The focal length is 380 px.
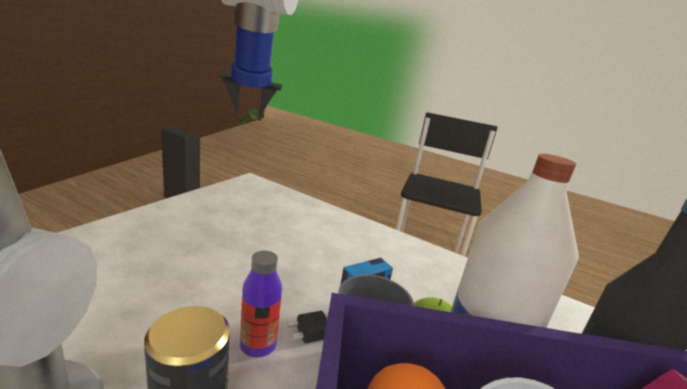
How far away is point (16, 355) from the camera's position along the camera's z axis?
25.8cm

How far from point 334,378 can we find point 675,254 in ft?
1.040

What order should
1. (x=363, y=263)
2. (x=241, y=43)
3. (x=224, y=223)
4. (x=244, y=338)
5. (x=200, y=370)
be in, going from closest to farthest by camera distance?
(x=200, y=370) → (x=244, y=338) → (x=363, y=263) → (x=241, y=43) → (x=224, y=223)

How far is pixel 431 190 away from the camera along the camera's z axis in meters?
2.174

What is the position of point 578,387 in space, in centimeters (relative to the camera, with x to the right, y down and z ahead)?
(21.4, 17.6, 34.3)

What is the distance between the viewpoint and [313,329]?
0.496 m

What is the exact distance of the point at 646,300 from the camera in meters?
0.340

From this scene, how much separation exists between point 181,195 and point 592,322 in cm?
78.0

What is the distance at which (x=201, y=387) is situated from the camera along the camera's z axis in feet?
1.112

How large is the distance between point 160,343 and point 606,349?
38.9 cm

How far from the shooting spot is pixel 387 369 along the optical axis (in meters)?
0.288

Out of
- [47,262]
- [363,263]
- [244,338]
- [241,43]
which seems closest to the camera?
[47,262]

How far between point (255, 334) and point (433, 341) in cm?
22.4

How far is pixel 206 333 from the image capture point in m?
0.350

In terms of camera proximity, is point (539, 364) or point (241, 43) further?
point (241, 43)

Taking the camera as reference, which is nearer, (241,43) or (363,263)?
(363,263)

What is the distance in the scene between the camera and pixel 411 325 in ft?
1.078

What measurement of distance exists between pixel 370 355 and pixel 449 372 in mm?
74

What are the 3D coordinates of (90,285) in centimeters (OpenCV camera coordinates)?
(-21.2, 7.6, 31.5)

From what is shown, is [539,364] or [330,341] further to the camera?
[539,364]

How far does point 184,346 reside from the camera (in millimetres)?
333

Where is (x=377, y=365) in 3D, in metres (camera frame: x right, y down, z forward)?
(0.031, 0.159, 0.349)

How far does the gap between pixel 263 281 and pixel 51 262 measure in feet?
0.677
